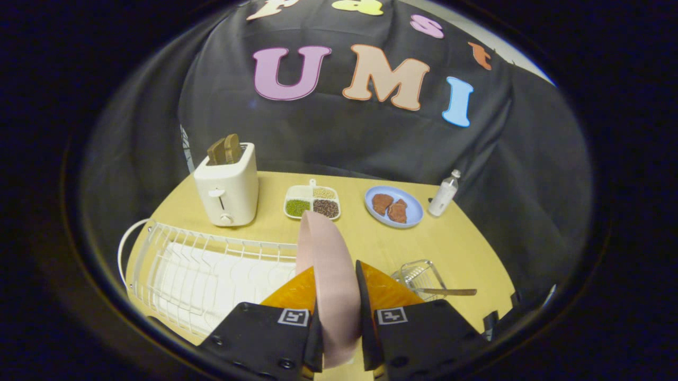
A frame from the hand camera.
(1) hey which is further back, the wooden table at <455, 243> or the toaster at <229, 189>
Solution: The wooden table
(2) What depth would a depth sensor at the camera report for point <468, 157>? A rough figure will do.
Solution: About 795 millimetres
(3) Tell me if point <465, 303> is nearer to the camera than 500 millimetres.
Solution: Yes
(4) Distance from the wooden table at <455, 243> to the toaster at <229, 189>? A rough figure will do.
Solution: About 654 millimetres
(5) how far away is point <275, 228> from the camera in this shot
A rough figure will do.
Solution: About 415 millimetres
